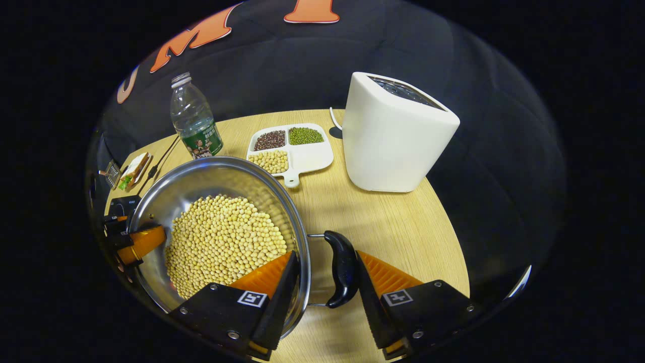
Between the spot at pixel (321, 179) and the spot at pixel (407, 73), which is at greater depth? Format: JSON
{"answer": "spot at pixel (407, 73)"}
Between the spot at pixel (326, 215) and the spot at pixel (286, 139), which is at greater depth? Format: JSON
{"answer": "spot at pixel (286, 139)"}
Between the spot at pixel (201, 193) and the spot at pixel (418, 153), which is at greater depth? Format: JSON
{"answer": "spot at pixel (201, 193)"}
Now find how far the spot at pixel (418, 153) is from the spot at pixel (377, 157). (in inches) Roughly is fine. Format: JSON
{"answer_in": 2}
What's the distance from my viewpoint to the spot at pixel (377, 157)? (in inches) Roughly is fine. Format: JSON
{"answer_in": 7}
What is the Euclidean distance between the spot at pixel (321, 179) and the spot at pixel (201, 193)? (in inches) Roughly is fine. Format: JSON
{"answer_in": 7}
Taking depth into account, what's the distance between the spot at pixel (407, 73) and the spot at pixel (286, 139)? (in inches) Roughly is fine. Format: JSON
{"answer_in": 18}
